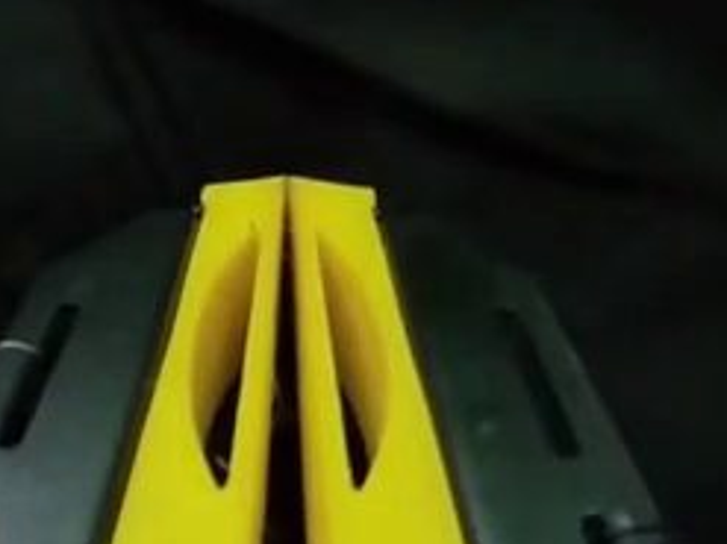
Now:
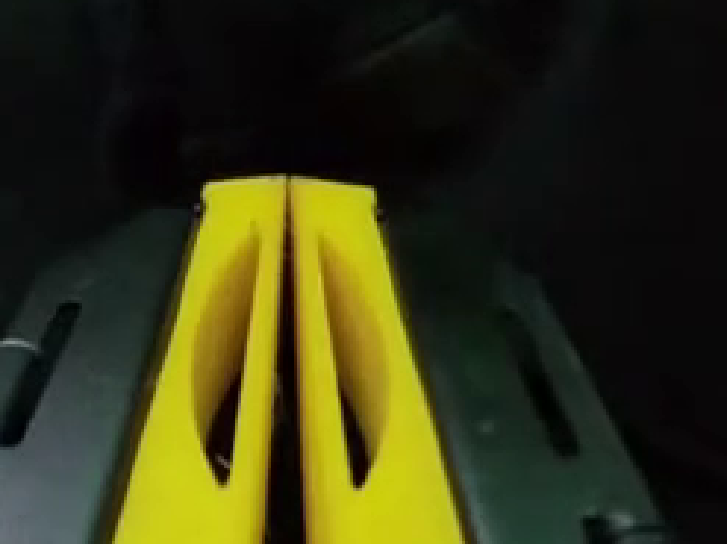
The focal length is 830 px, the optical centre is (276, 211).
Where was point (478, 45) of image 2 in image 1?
out of view
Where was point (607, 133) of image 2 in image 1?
out of view
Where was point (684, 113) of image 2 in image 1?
out of view
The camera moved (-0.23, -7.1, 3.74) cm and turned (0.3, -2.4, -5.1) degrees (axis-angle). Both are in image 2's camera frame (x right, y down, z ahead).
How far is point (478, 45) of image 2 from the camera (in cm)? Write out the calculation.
Match in image 1: out of view, so can't triangulate
Estimated depth ≈ 19.8 cm
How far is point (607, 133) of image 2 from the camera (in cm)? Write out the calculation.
Match in image 1: out of view, so can't triangulate
Estimated depth ≈ 19.1 cm
